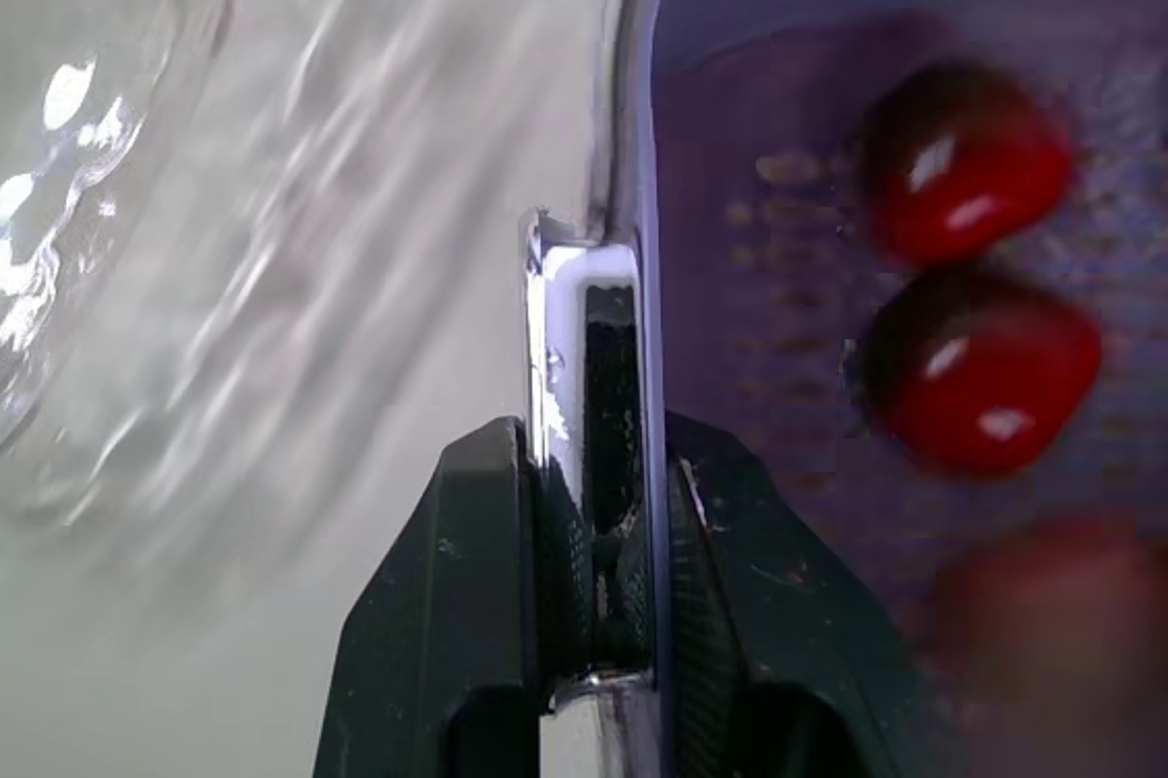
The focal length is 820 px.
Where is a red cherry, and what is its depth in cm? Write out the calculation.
Position in the image: (968, 164)
Opposite edges: (909, 77), (998, 238)
Span in pixels = sqrt((998 - 909)^2 + (238 - 77)^2) = 184 px
True span: about 2.9 cm
Distance from the camera = focal length * true span / span in pixels = 820 * 2.9 / 184 = 12.9 cm
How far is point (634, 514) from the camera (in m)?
0.07
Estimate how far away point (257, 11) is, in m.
0.15
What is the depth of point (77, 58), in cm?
15.7
